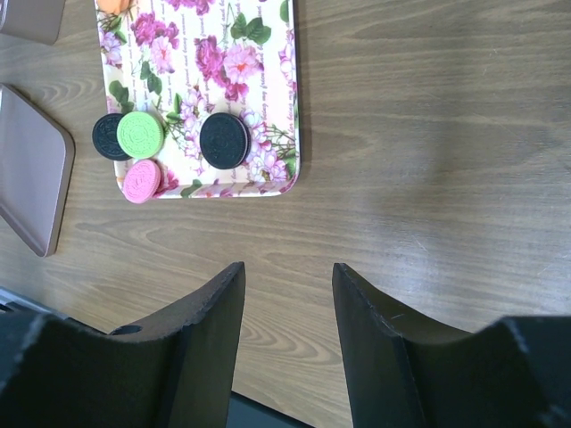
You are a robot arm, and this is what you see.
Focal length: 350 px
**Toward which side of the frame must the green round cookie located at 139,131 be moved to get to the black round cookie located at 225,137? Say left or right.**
right

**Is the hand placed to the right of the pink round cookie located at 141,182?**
yes

